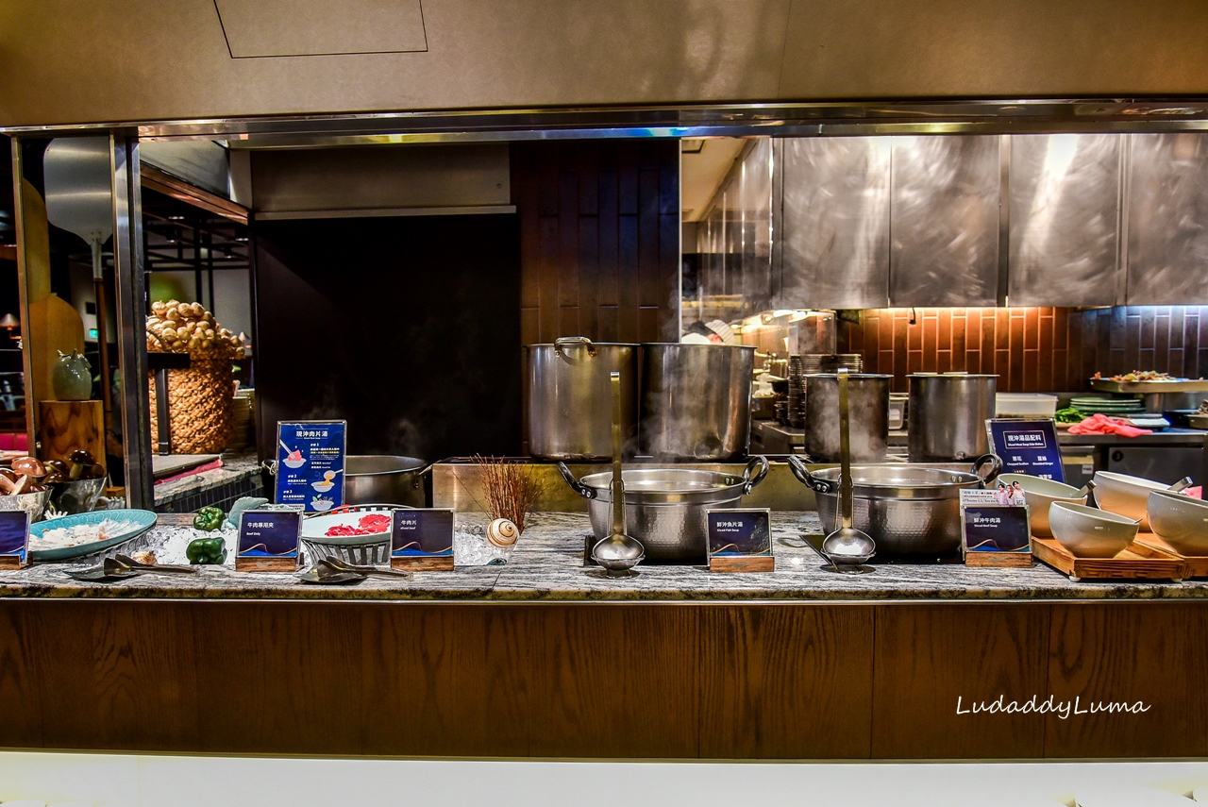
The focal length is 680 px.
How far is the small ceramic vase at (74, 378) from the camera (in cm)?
202.5
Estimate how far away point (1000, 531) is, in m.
1.450
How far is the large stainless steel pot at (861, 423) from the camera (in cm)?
203.1
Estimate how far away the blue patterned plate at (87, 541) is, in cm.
165.3
